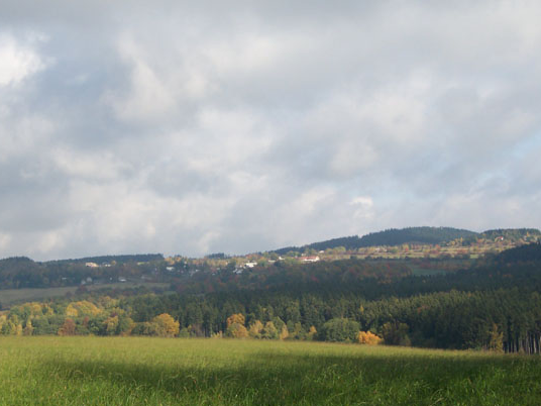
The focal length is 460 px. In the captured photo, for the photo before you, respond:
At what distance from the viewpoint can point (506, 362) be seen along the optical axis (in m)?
16.8

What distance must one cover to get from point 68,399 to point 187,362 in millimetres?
12382

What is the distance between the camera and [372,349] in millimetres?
42572

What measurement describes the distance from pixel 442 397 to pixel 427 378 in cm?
248

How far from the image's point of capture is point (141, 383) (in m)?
13.3

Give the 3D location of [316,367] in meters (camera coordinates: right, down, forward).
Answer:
(1.67, 5.95, 16.77)

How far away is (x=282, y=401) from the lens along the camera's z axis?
1003 centimetres

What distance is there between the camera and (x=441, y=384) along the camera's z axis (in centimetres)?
1178

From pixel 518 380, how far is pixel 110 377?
11.7 metres

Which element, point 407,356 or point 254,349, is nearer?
point 407,356

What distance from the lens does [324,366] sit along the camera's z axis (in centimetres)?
1809

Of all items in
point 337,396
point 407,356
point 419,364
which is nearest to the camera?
point 337,396

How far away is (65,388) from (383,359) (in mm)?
14737

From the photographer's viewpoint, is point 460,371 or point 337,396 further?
point 460,371

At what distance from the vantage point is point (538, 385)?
1098cm

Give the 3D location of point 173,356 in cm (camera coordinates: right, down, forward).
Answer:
(-618, 975, 2968)

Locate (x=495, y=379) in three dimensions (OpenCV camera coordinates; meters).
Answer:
(5.89, 4.63, 12.05)

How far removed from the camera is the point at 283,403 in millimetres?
9883

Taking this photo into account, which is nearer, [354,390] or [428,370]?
[354,390]

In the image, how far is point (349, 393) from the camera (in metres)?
10.7

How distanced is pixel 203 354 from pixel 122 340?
23518 mm

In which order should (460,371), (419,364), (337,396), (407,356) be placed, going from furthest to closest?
(407,356) → (419,364) → (460,371) → (337,396)

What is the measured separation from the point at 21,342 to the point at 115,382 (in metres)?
36.6
